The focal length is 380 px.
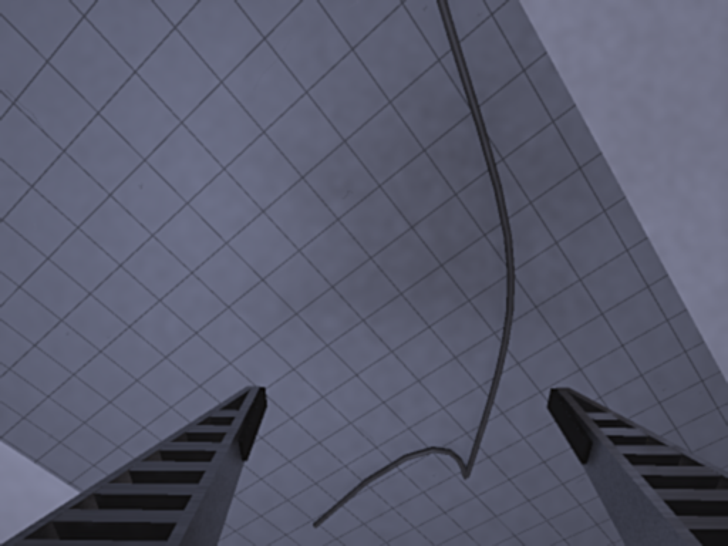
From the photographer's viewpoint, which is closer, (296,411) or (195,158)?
(195,158)

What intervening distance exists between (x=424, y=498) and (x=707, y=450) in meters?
0.199

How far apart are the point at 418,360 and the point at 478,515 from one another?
0.494ft

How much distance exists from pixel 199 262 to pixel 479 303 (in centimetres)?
16.1

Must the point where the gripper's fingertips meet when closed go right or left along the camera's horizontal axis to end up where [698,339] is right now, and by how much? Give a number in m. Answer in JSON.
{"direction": "right", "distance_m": 0.189}

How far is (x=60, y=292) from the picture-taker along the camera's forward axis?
0.222 meters

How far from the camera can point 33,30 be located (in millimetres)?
172

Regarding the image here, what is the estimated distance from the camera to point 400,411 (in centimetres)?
25.4

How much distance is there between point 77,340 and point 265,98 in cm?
18.5

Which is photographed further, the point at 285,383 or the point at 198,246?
the point at 285,383

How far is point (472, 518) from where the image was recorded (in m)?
0.294

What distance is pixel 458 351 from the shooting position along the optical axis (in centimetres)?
23.6

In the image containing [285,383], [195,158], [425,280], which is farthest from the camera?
[285,383]

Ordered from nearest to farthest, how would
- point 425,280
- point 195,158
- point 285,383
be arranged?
1. point 195,158
2. point 425,280
3. point 285,383

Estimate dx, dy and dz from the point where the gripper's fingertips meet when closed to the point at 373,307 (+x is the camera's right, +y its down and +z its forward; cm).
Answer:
(-0.7, -1.6, 11.2)

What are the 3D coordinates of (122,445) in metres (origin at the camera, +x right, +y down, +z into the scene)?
(-0.167, 0.120, 0.267)

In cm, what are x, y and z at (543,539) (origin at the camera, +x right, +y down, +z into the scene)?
(14.2, 21.0, 30.3)

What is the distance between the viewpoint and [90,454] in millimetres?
270

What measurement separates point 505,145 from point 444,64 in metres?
0.048

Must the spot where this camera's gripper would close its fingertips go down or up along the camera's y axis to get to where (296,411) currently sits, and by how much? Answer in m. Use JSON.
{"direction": "down", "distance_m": 0.056}

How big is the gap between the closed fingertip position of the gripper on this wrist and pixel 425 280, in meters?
0.112

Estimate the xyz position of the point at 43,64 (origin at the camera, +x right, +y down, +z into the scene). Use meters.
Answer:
(-0.148, -0.096, 0.177)

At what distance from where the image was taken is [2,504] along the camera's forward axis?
0.953 feet

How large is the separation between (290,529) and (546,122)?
32.9 centimetres

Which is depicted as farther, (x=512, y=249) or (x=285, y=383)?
(x=285, y=383)

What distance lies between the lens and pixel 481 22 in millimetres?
170

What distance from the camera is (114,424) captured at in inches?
10.22
